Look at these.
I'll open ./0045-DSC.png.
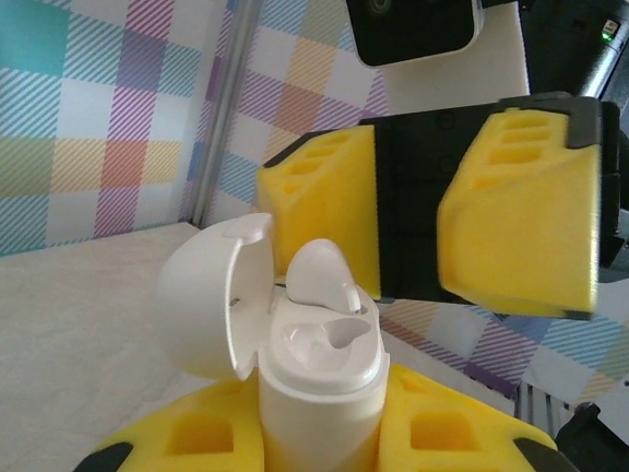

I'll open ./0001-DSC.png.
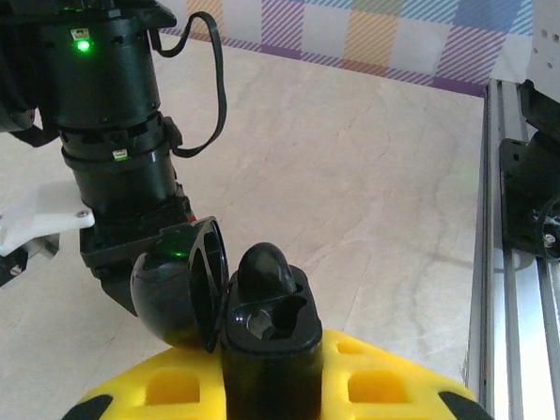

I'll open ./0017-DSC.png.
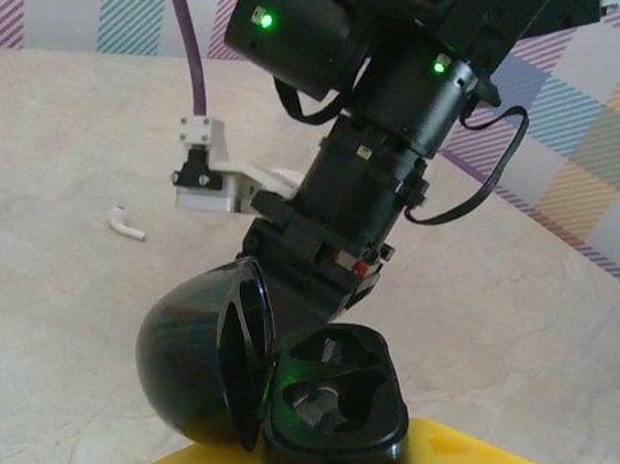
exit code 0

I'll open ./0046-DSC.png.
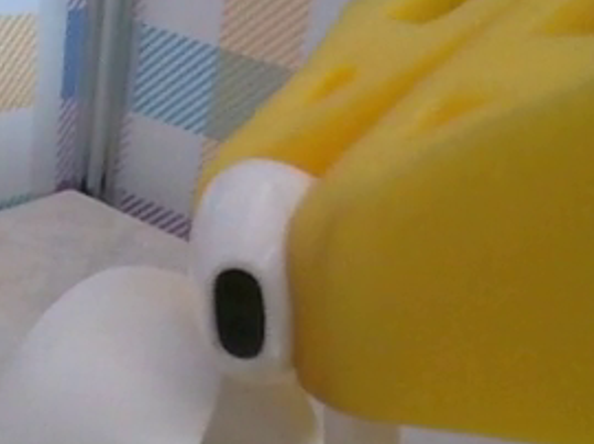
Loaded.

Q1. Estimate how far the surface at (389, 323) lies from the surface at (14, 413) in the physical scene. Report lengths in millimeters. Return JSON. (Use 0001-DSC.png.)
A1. {"estimate_mm": 276}

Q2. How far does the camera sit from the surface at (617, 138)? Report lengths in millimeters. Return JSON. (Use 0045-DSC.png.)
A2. {"estimate_mm": 130}

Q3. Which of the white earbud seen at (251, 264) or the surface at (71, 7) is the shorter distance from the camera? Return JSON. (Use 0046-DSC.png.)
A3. {"estimate": "white earbud seen at (251, 264)"}

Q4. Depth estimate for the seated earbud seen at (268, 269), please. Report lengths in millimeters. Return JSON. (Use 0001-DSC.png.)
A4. {"estimate_mm": 87}

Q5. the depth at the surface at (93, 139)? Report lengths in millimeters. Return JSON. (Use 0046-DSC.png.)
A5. {"estimate_mm": 897}

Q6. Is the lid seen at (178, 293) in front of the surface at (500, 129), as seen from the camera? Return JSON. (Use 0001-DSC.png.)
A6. {"estimate": true}

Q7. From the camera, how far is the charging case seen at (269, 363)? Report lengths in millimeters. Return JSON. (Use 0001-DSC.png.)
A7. {"estimate_mm": 62}

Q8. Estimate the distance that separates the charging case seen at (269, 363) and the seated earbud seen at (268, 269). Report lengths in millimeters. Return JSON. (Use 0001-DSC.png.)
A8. {"estimate_mm": 28}

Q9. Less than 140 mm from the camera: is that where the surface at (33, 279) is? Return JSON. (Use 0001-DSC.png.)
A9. {"estimate": false}

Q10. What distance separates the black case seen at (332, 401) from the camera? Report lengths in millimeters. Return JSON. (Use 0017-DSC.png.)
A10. {"estimate_mm": 78}

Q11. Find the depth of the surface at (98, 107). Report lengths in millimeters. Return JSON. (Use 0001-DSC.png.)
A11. {"estimate_mm": 178}

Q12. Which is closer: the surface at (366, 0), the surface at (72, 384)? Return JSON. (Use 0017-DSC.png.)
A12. {"estimate": "surface at (366, 0)"}

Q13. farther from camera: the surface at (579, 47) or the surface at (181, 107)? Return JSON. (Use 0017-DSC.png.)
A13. {"estimate": "surface at (579, 47)"}

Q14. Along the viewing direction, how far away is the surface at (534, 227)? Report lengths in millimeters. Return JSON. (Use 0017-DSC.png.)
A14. {"estimate_mm": 702}

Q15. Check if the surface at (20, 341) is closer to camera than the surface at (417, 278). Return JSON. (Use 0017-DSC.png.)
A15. {"estimate": true}

